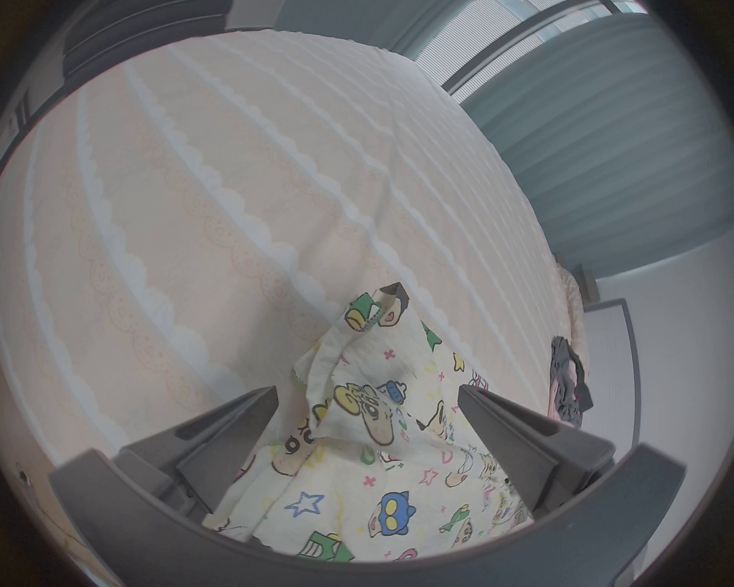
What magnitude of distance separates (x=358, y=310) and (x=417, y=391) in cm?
7.8

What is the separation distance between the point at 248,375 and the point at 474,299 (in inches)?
10.20

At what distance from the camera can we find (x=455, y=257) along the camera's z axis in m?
0.239

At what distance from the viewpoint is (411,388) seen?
138 millimetres

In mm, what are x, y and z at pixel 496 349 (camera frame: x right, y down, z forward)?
(192, 83, 254)

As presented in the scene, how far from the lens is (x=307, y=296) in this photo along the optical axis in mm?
128

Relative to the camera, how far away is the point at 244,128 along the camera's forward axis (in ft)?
0.411

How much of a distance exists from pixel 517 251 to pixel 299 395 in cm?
55.6

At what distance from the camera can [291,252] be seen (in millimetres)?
129

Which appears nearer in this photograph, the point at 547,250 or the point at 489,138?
the point at 547,250

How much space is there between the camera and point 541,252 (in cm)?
66.0

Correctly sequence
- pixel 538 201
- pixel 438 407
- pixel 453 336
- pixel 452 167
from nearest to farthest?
pixel 438 407, pixel 453 336, pixel 452 167, pixel 538 201

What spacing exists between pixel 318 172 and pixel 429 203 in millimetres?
151

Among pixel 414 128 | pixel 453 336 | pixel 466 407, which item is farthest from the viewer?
pixel 414 128

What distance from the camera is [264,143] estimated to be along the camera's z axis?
134mm

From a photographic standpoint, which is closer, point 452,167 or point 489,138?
point 452,167

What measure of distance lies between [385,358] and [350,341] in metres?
0.029

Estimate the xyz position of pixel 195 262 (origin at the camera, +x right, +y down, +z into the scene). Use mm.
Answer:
(-101, -18, 94)

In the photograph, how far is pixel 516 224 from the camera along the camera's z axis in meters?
0.494

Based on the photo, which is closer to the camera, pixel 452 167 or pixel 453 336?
pixel 453 336

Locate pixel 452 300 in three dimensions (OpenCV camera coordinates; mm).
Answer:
(97, 8, 214)

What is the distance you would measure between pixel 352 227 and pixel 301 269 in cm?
5.9

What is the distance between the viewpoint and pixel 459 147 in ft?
1.312
